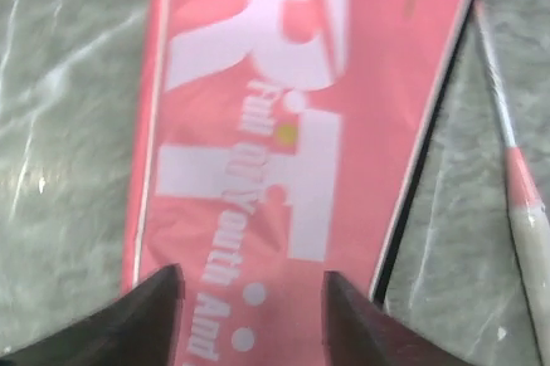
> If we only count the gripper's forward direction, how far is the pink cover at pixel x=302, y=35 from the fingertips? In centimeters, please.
around 18.1 centimeters
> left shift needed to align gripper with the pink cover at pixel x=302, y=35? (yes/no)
no
